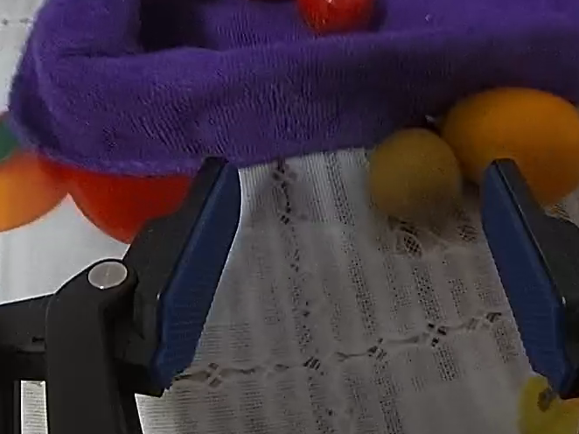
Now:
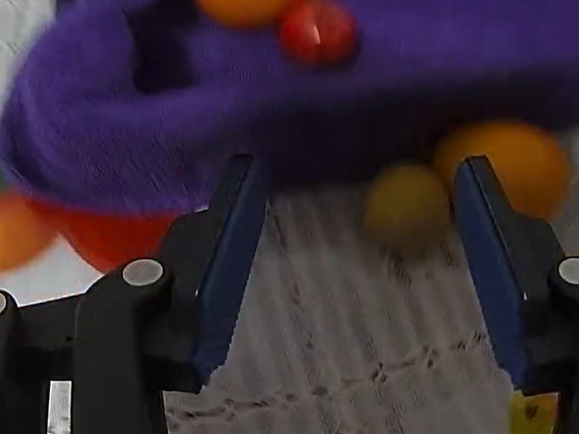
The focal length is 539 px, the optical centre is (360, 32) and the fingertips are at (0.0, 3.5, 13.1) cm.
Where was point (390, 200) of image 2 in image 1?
[399, 168]
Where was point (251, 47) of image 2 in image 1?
[268, 13]
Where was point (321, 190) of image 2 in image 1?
[329, 154]
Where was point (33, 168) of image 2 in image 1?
[45, 130]
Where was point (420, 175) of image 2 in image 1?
[432, 143]
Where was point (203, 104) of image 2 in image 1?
[211, 64]
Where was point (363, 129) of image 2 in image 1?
[368, 90]
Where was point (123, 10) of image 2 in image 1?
out of view
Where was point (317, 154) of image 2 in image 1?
[328, 116]
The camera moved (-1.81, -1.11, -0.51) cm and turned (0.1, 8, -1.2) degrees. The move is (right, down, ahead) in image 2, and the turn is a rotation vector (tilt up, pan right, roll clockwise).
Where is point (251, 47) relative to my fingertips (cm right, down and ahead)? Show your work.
Match in image 1: (268, 13)
Lens distortion: small
With the camera's turn undone = (268, 13) rotated by (-0.1, -8, 1.2) degrees = (189, 11)
Shift in x = 189 - 251 = -62 px
Pixels from centre = 189 - 360 = -171 px
Depth = (focal length × move right - pixels from centre × move ahead) / shift = (539 × (-1.81) - (-171) × (-0.51)) / (-62) = (-975.59 - 87.21) / (-62) = -1062.8 / (-62) = 17.1 cm
Right of the camera = (x - centre x) × depth / focal length = (251 - 360) × 17.1 / 539 = -3.5 cm
Down from the camera = (y - centre y) × depth / focal length = (47 - 32) × 17.1 / 539 = 0.5 cm
Offset = (right, down, depth) - fingertips = (-3.5, 0.5, 17.1) - (0.0, 3.5, 13.1) = (-3.5, -3.0, 4.0) cm
Between the fingers? no
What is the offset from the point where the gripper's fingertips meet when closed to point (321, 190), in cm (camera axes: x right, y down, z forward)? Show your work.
Match in image 1: (329, 154)
Lens distortion: small
With the camera's turn undone = (329, 154) rotated by (-0.1, -8, 1.2) degrees = (250, 156)
Shift in x = 250 - 321 = -71 px
Pixels from centre = 250 - 360 = -110 px
Depth = (focal length × move right - pixels from centre × move ahead) / shift = (539 × (-1.81) - (-110) × (-0.51)) / (-71) = (-975.59 - 56.1) / (-71) = -1031.69 / (-71) = 14.5 cm
Right of the camera ≈ -1.1 cm
Down from the camera ≈ 4.4 cm
Offset = (right, down, depth) - fingertips = (-1.1, 4.4, 14.5) - (0.0, 3.5, 13.1) = (-1.1, 0.9, 1.4) cm
Between the fingers? maybe
